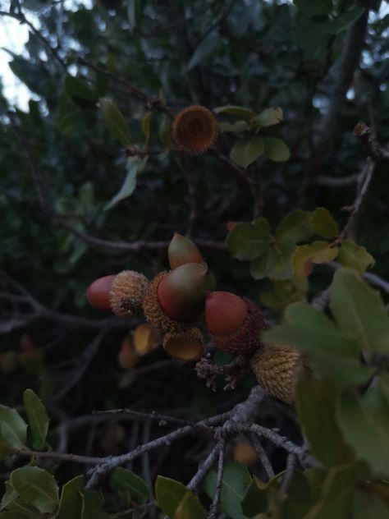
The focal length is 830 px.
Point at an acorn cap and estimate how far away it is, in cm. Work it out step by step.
Pixel: (277, 370)
Edges: (270, 346), (289, 403)
Apparent size = √((289 − 270)² + (403 − 346)²) = 60 px
Physical size ≈ 2.3 cm
Depth = focal length × physical size ÷ apparent size = 830 × 2.3 ÷ 60 = 31.8 cm
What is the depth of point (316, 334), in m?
0.240
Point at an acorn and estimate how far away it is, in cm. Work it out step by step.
Pixel: (177, 296)
Edges: (150, 323), (207, 267)
Apparent size = √((207 − 150)² + (323 − 267)²) = 80 px
Physical size ≈ 3.2 cm
Depth = focal length × physical size ÷ apparent size = 830 × 3.2 ÷ 80 = 33.2 cm
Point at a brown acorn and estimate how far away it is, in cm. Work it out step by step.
Pixel: (233, 323)
Edges: (211, 292), (253, 349)
Apparent size = √((253 − 211)² + (349 − 292)²) = 71 px
Physical size ≈ 2.8 cm
Depth = focal length × physical size ÷ apparent size = 830 × 2.8 ÷ 71 = 32.7 cm
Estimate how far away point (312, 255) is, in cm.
37.7
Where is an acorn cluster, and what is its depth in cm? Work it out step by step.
Pixel: (185, 315)
Edges: (105, 276), (299, 369)
Apparent size = √((299 − 105)² + (369 − 276)²) = 215 px
Physical size ≈ 8.5 cm
Depth = focal length × physical size ÷ apparent size = 830 × 8.5 ÷ 215 = 32.8 cm
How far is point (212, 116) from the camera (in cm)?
39.8
